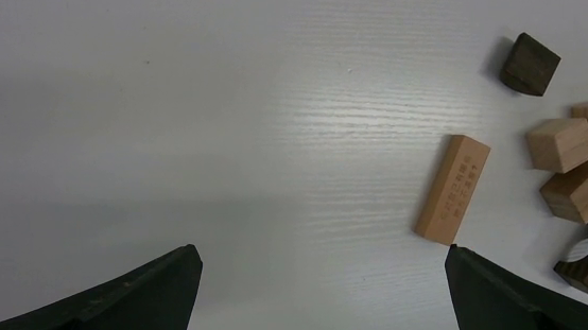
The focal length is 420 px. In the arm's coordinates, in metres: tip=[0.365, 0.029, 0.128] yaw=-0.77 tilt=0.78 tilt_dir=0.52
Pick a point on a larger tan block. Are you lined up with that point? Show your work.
Larger tan block: pixel (459, 172)
Where the gripper would land if lowered vertically: (277, 210)
Offset right in the picture: about 0.122 m
Offset up in the picture: about 0.022 m
Picture right, in the arm's axes = (cos(yaw), sin(yaw)) = (cos(-0.77), sin(-0.77)) = (0.718, -0.696)
Picture up, in the arm's axes = (-sin(yaw), cos(yaw)) = (0.696, 0.718)
Move = offset right * picture right + offset up * picture up = 0.122 * (0.718, -0.696) + 0.022 * (0.696, 0.718) = (0.103, -0.069) m
New position = tip + move = (0.365, 0.029) + (0.103, -0.069) = (0.468, -0.040) m
Distance to move = sqrt(0.103^2 + (-0.069)^2) = 0.124 m
Lined up (within 0.02 m)? 0.124 >= 0.02, so no
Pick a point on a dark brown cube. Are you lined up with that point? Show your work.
Dark brown cube: pixel (528, 71)
Where the gripper would land if lowered vertically: (277, 210)
Offset right in the picture: about 0.168 m
Offset up in the picture: about 0.089 m
Picture right, in the arm's axes = (cos(yaw), sin(yaw)) = (cos(-0.77), sin(-0.77)) = (0.718, -0.696)
Picture up, in the arm's axes = (-sin(yaw), cos(yaw)) = (0.696, 0.718)
Move = offset right * picture right + offset up * picture up = 0.168 * (0.718, -0.696) + 0.089 * (0.696, 0.718) = (0.183, -0.053) m
New position = tip + move = (0.365, 0.029) + (0.183, -0.053) = (0.548, -0.024) m
Distance to move = sqrt(0.183^2 + (-0.053)^2) = 0.191 m
Lined up (within 0.02 m)? 0.191 >= 0.02, so no
